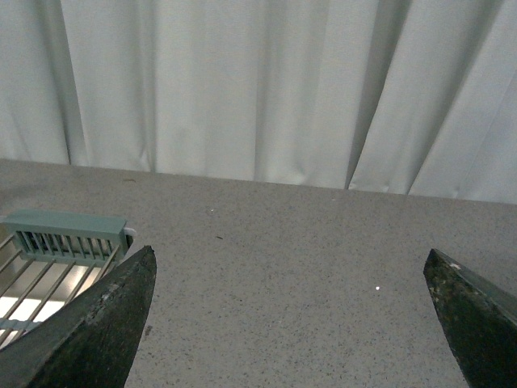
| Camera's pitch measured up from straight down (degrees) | 57° |
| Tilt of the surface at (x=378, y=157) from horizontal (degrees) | 85° |
